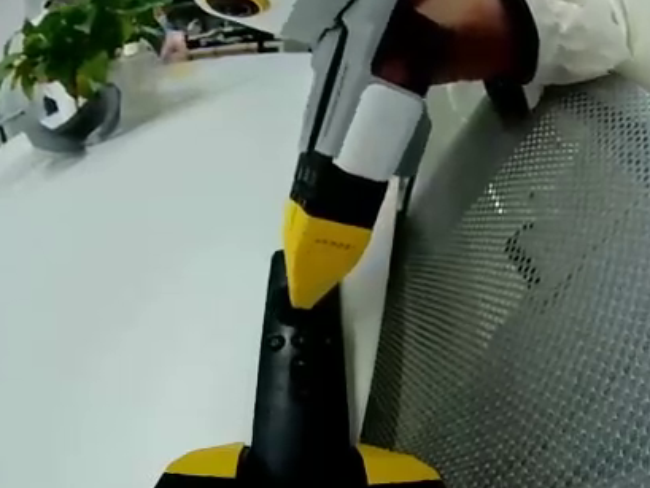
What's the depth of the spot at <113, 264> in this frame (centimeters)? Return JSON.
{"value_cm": 20.5}
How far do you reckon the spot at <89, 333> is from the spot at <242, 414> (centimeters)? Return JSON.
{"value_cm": 11.0}
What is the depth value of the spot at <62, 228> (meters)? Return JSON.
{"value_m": 0.245}
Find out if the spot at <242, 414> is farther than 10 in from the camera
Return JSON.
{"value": false}
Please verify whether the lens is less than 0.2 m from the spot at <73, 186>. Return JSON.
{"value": false}
